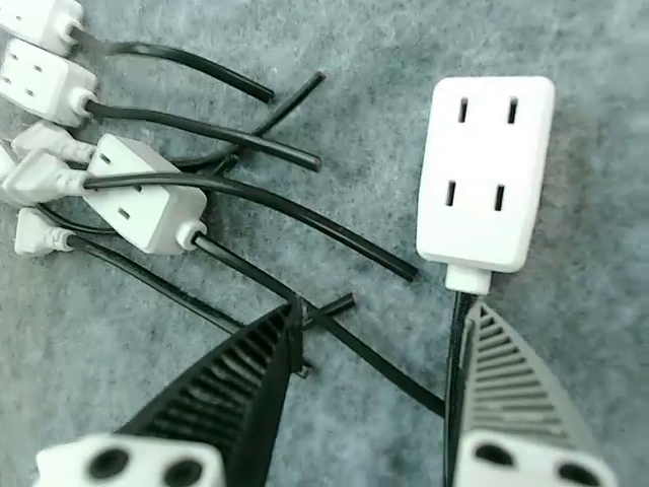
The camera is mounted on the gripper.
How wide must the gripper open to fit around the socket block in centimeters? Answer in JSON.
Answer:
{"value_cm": 3.0}
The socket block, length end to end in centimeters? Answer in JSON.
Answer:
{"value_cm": 5.7}
